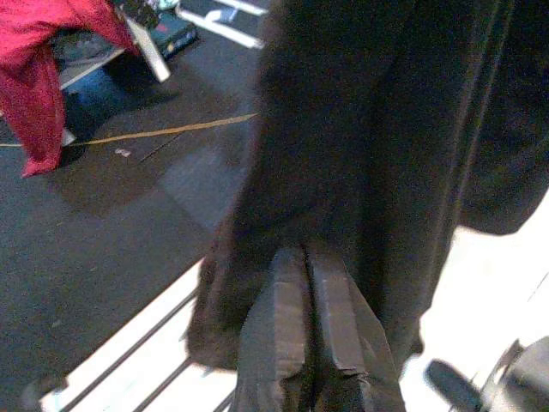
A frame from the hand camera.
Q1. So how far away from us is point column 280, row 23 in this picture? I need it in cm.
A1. Roughly 7.4 cm

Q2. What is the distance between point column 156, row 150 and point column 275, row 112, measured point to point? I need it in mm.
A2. Roughly 1166 mm

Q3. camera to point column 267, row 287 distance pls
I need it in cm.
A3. Roughly 7.6 cm

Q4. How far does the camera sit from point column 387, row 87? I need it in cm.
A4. Roughly 9.7 cm

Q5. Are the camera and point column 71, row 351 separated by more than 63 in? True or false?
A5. False

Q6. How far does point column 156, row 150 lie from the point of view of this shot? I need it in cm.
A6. Roughly 116.5 cm

